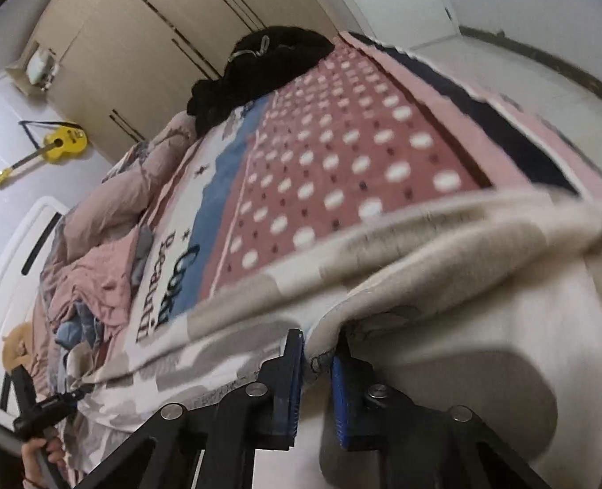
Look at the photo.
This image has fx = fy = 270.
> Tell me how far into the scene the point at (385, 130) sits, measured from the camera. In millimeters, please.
245 millimeters
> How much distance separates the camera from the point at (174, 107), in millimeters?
1701 millimeters
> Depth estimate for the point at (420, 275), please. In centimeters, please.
10.8 centimeters
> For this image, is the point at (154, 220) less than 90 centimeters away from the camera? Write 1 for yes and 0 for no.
1
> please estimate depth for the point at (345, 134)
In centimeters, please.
28.6 centimeters
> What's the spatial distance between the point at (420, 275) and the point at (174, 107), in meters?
2.149 meters
